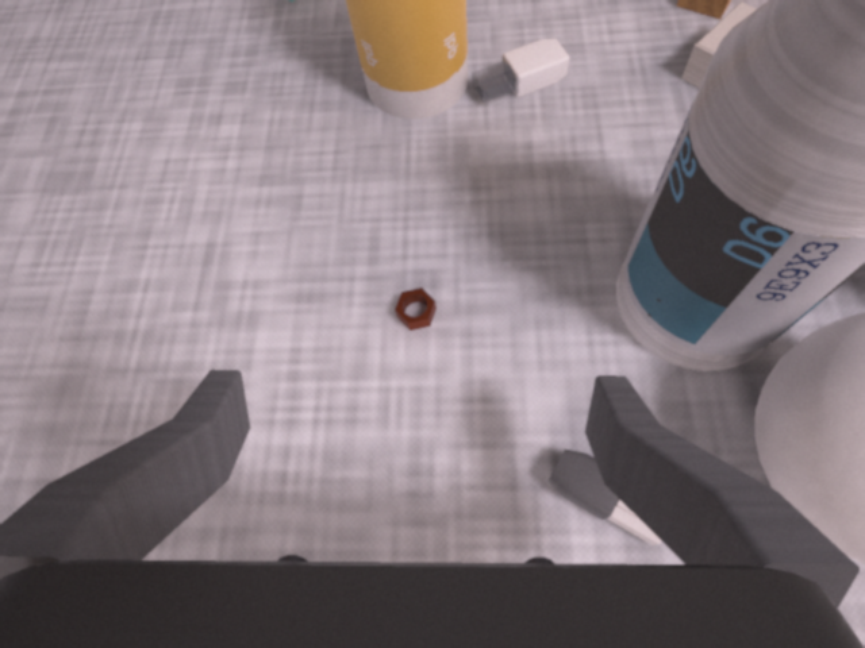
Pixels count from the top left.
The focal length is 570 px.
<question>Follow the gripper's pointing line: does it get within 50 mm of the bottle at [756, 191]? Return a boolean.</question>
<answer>False</answer>
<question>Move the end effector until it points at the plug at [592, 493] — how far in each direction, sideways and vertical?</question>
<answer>Right by 50 mm; down by 39 mm</answer>
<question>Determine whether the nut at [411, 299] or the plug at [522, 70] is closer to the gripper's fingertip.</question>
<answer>The nut</answer>
